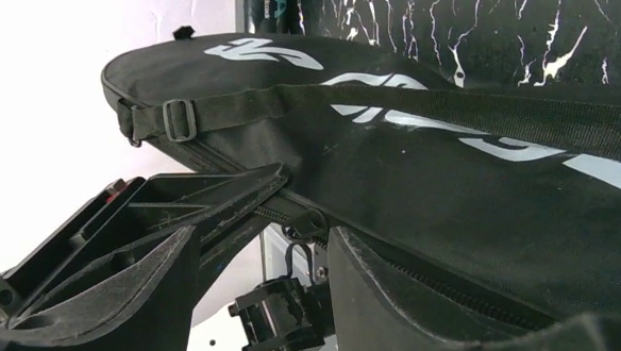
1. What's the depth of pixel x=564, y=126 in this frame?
19.8 cm
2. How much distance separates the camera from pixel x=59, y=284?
17.9 cm
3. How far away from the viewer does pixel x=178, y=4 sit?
66.0 cm
